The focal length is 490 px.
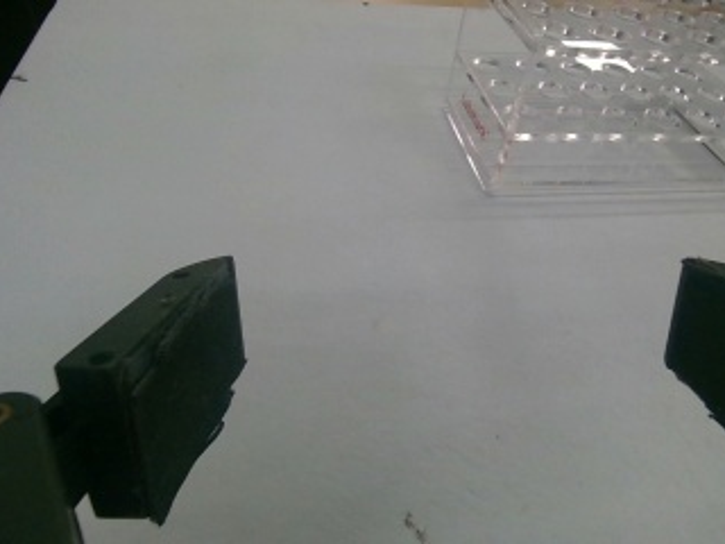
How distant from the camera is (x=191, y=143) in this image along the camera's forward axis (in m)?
0.237

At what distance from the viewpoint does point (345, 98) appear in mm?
278

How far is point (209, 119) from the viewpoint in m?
0.253

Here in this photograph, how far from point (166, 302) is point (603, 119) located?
0.676 ft

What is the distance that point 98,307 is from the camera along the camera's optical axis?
171 mm

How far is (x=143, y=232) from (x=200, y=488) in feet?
0.342

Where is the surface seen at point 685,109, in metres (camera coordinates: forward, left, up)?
(0.214, -0.149, 0.075)

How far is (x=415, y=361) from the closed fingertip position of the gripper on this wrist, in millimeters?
60

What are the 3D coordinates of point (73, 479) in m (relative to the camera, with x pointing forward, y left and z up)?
(0.063, 0.035, -0.026)

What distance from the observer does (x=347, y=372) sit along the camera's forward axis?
0.523ft

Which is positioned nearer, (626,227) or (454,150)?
(626,227)

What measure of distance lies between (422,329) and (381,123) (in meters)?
0.136

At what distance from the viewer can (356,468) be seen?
0.456 ft

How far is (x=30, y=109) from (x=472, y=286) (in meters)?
0.224

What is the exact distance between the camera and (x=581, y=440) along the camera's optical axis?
0.484 feet

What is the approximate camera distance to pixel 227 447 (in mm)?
141

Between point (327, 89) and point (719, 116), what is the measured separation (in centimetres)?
20.1

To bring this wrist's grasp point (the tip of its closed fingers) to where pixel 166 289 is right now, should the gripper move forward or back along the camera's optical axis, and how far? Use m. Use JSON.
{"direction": "back", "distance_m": 0.028}

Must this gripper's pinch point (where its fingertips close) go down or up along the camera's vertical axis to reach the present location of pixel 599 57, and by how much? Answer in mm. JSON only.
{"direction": "up", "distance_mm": 87}

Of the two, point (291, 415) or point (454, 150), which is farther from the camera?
point (454, 150)

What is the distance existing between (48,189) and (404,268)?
147 mm

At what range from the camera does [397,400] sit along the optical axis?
0.154 meters

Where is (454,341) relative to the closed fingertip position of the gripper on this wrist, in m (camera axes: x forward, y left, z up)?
(0.060, -0.013, -0.022)

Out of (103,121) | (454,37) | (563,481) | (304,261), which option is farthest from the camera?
(454,37)

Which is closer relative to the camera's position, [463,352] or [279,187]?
[463,352]

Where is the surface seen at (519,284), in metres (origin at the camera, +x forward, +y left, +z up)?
(0.191, -0.063, -0.005)

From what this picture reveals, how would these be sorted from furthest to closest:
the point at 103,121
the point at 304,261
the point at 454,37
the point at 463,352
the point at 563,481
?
the point at 454,37
the point at 103,121
the point at 304,261
the point at 463,352
the point at 563,481
